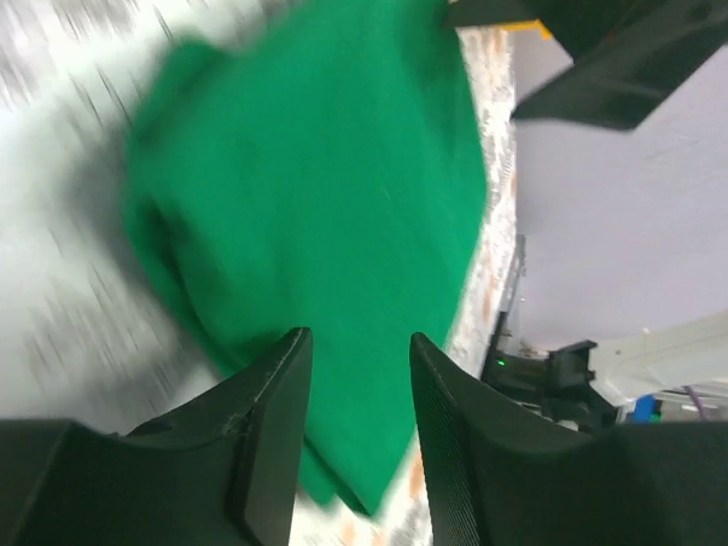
In terms of distance to the camera, which is greater: pixel <540, 32> or pixel <698, 320>?
Pixel <540, 32>
When you look at this picture and think about how far things are from the camera, which would you say is nearer, pixel <331, 353> or pixel <19, 174>?
Pixel <19, 174>
Pixel <193, 166> — depth?
~4.6 inches
I need to know if pixel <186, 154> is closer than 6 inches to the camera. Write 1 for yes and 0 for no.
1
Quick one: depth of pixel <703, 13>?
~7.8 inches
